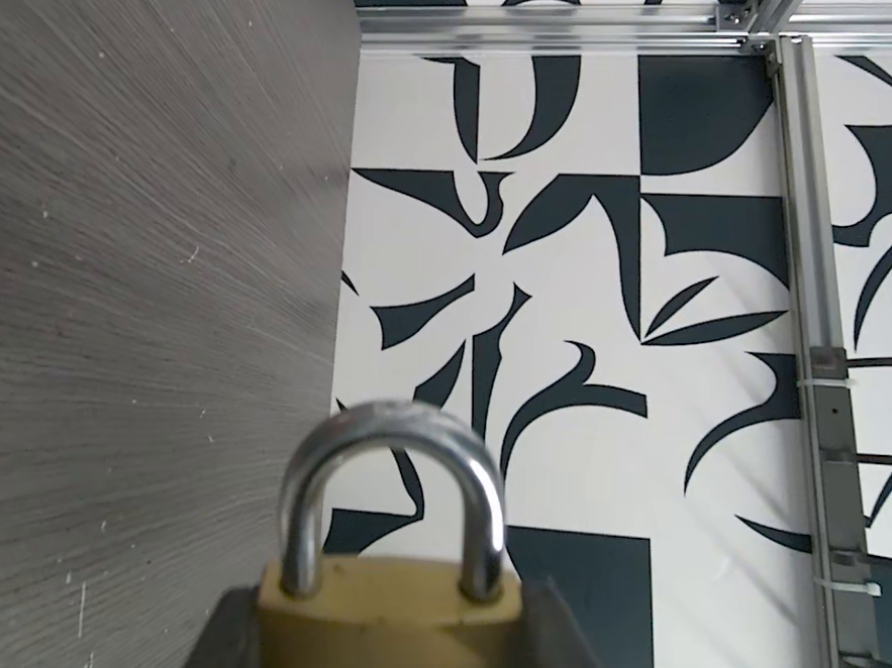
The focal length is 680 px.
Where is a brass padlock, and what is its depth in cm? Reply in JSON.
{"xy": [388, 634], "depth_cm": 8.6}
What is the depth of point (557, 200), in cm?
70.1
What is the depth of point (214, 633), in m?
0.081
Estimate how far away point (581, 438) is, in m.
0.639
